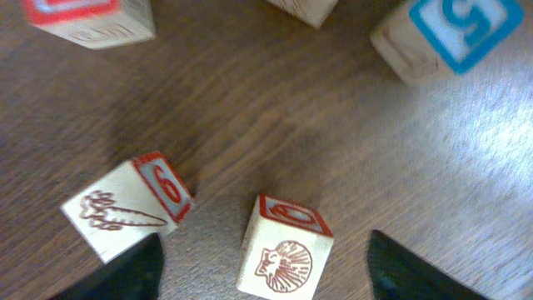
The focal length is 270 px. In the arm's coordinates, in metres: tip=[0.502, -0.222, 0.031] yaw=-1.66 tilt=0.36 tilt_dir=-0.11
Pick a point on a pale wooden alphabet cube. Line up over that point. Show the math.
Pale wooden alphabet cube: pixel (101, 24)
Spot straight below the gripper: (264, 240)
Offset right in the picture ≈ -0.058 m
Offset up in the picture ≈ 0.078 m
Picture right, in the arm's axes = (cos(yaw), sin(yaw)) = (cos(-1.66), sin(-1.66)) = (-0.089, -0.996)
Picture up, in the arm's axes = (-sin(yaw), cos(yaw)) = (0.996, -0.089)
Move = offset right × picture right + offset up × picture up = -0.058 × (-0.089, -0.996) + 0.078 × (0.996, -0.089) = (0.083, 0.051) m
Goal = tip + move = (0.502, -0.222) + (0.083, 0.051) = (0.585, -0.171) m
Length of the move = √(0.083² + 0.051²) = 0.097 m
Lined up already (within 0.02 m)? 0.097 ≥ 0.02, so no
